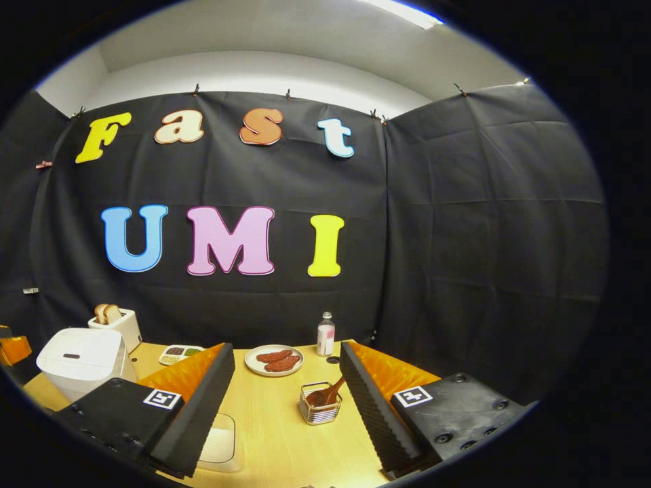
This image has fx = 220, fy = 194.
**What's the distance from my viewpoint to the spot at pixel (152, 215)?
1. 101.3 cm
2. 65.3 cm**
2

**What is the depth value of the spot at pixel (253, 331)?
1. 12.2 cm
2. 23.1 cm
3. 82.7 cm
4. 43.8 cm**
3

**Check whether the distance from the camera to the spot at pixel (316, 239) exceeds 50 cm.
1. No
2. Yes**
2

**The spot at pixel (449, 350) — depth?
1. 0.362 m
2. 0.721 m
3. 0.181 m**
2

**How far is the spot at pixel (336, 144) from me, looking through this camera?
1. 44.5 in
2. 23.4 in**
1

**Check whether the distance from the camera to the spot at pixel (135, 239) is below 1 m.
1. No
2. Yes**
2

